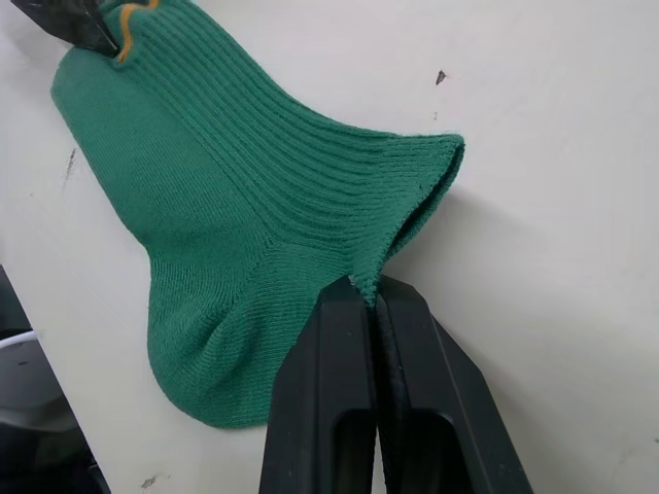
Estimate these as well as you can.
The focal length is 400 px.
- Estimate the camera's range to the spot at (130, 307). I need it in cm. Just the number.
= 13.8
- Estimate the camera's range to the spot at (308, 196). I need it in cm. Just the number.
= 12.1
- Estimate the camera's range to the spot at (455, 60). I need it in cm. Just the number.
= 15.0
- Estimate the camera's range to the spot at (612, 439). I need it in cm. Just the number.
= 9.0
